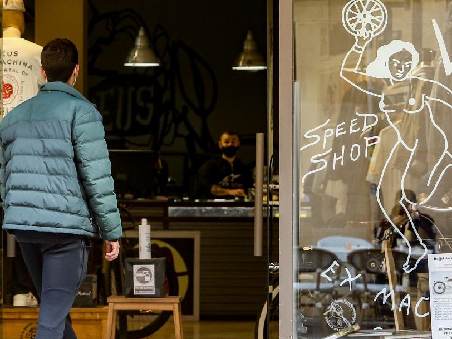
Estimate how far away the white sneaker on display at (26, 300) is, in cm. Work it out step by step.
Edges: (12, 300), (37, 300)
Physical size ~ 15.9 cm
Apparent size = 37 - 12 = 25 px
Focal length ~ 1780 px
Distance = focal length * physical size / apparent size = 1780 * 15.9 / 25 = 1132.1 cm
